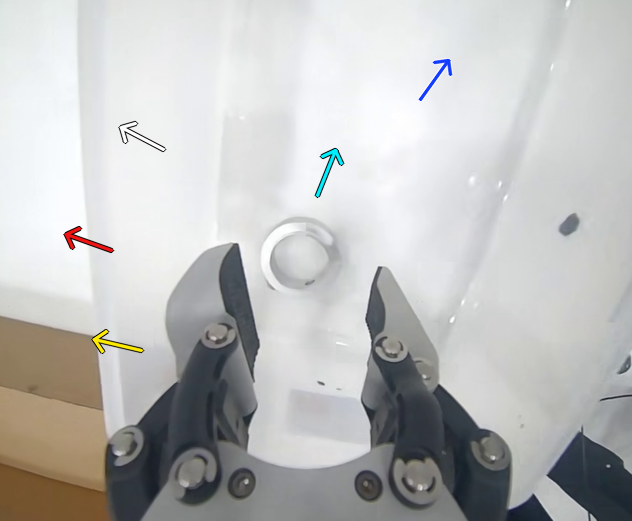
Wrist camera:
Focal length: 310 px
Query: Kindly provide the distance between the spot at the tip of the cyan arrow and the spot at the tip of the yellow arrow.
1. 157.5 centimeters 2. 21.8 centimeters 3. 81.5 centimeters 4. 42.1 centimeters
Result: 2
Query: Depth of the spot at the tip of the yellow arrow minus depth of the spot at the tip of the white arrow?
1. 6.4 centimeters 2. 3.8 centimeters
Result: 2
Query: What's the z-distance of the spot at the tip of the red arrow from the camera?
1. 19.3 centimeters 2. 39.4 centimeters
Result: 1
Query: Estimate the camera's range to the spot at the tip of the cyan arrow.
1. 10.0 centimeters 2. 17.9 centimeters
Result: 2
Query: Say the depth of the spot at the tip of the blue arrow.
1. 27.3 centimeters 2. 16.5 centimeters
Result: 2
